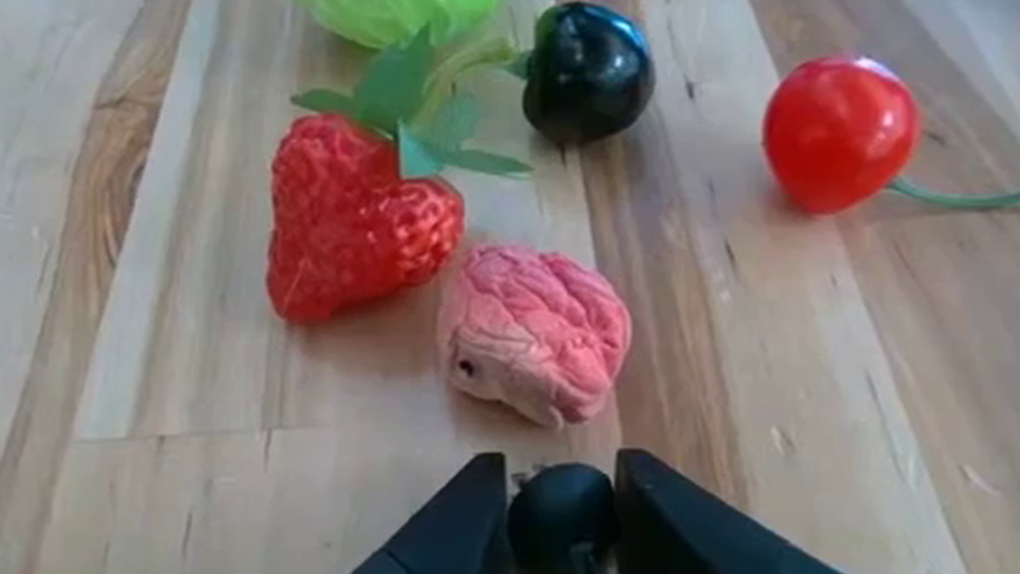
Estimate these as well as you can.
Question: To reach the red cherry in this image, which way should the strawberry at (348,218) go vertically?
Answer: Up.

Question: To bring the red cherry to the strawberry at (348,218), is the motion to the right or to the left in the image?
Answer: Left.

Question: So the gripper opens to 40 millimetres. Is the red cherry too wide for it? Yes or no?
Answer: No.

